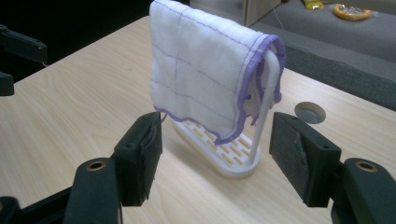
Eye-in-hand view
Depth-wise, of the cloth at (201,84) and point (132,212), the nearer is the cloth at (201,84).
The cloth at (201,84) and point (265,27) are 1750 millimeters apart.
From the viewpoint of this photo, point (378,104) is 1125 millimeters away.
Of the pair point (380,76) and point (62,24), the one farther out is point (380,76).
